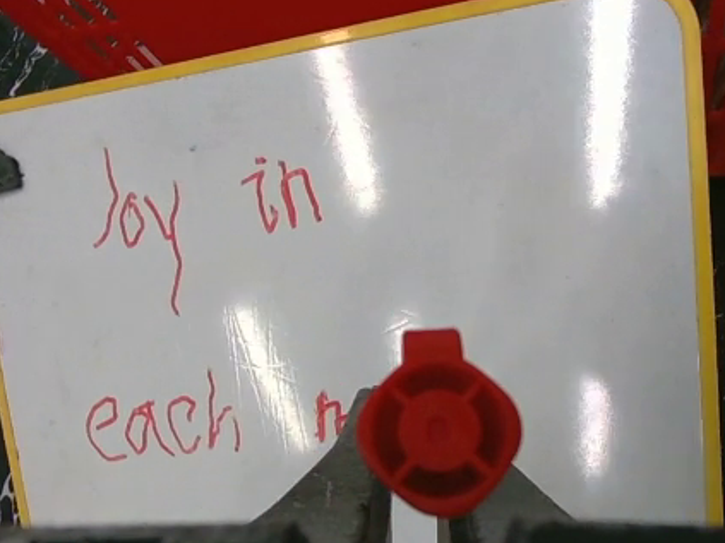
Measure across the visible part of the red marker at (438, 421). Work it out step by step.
Real size ≈ 1.5 cm
Edges: (381, 479), (485, 375)
Size in pixels = √((485 - 381)² + (479 - 375)²) = 147 px
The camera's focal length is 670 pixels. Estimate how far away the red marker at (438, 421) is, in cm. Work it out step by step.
Distance = focal length × real size / size in pixels = 670 × 1.5 / 147 = 6.8 cm
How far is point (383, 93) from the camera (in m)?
0.268
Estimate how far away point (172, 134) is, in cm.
29.8
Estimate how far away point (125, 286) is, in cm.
31.5
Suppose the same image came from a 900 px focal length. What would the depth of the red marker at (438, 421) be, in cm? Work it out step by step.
Distance = focal length × real size / size in pixels = 900 × 1.5 / 147 = 9.2 cm
